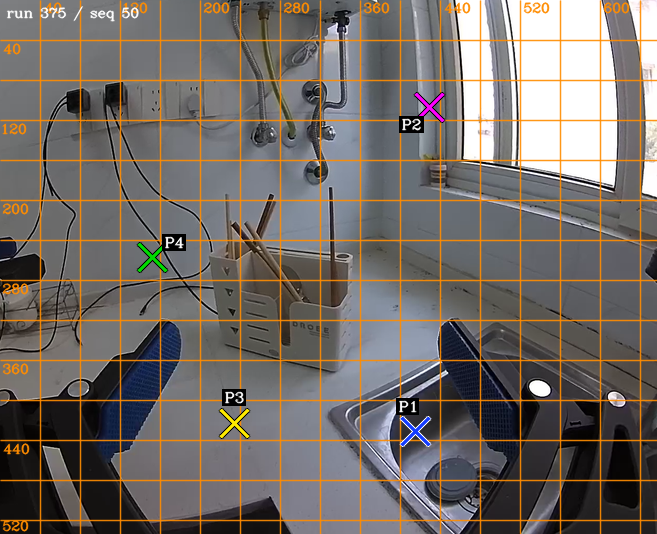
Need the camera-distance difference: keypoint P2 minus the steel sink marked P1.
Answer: 30.9 centimeters
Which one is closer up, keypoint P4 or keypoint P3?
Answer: keypoint P3
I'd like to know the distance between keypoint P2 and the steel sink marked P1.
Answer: 72.2 centimeters
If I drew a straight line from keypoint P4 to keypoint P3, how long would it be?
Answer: 46.4 centimeters
